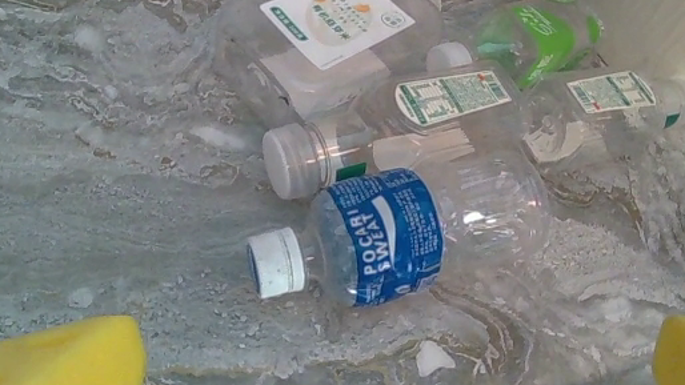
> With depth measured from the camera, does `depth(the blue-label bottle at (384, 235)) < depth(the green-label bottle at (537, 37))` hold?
Yes.
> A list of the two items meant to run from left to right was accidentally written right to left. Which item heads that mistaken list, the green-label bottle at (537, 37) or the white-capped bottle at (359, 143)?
The green-label bottle.
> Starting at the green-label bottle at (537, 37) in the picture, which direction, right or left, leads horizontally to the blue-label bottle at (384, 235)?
Left.
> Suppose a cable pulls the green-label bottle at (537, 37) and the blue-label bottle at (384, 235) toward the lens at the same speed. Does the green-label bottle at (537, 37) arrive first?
No.
